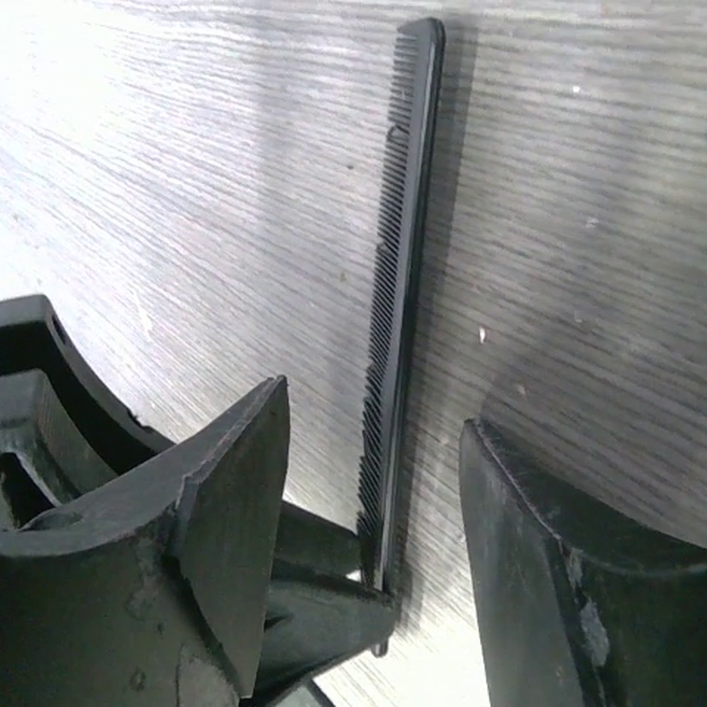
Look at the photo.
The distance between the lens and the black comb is 13 centimetres.
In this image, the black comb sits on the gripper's right.
